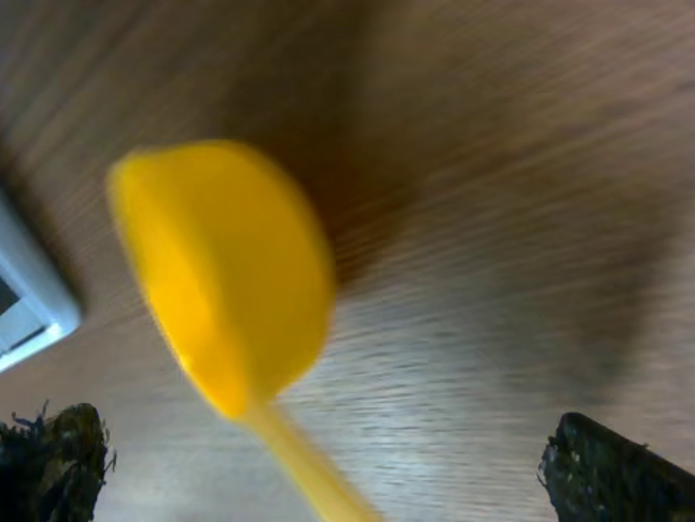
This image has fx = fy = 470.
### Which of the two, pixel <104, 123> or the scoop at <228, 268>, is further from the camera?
Pixel <104, 123>

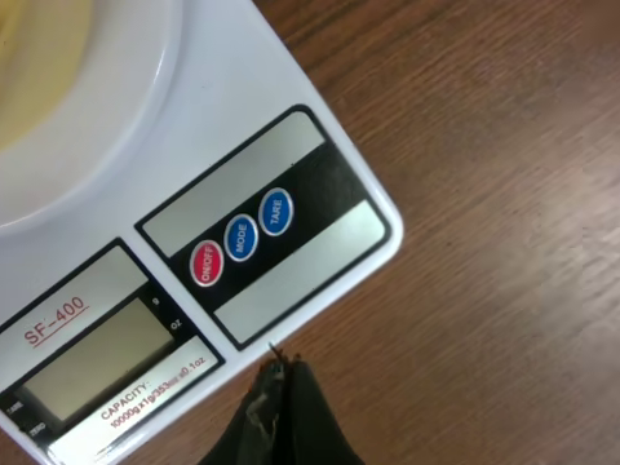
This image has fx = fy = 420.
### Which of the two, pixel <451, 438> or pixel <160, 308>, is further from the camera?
Pixel <451, 438>

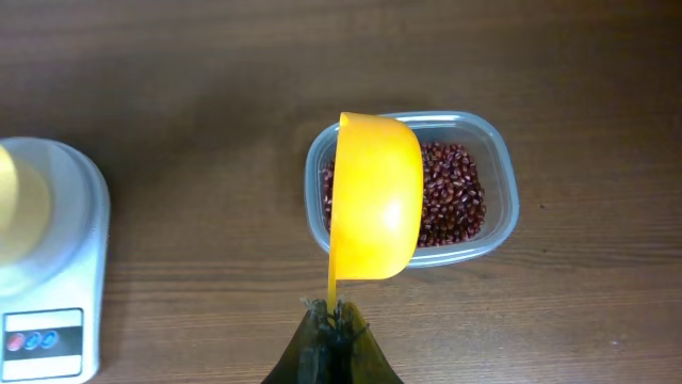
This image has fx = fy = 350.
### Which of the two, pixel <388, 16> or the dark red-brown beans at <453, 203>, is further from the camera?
Pixel <388, 16>

